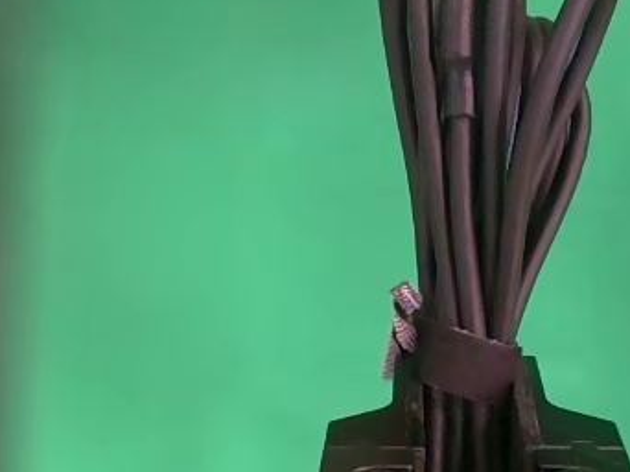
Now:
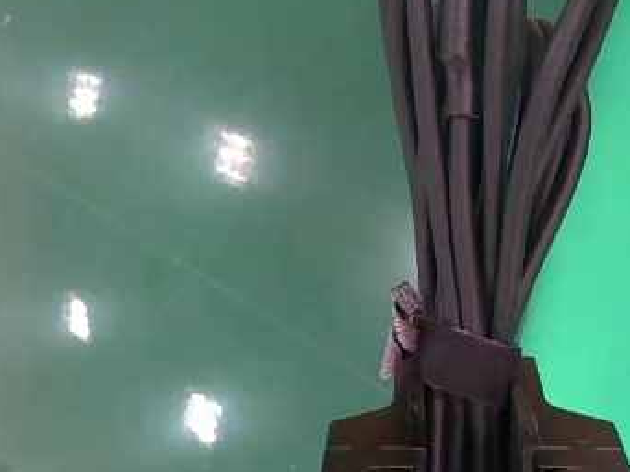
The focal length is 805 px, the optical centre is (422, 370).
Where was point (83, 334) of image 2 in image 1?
out of view
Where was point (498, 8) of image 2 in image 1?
moved
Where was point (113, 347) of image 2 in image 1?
out of view
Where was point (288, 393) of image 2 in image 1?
out of view
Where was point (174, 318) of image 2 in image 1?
out of view
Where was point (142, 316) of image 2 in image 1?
out of view
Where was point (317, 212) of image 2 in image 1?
out of view
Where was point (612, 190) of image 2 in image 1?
[47, 283]
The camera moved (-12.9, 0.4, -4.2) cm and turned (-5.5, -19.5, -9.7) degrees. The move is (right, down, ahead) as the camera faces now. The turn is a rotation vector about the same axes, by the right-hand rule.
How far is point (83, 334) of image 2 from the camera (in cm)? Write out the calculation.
Match in image 1: out of view, so can't triangulate
Estimated depth ≈ 88.8 cm
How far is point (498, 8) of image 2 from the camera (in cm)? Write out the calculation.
Match in image 1: it moved, so can't triangulate
Estimated depth ≈ 13.3 cm
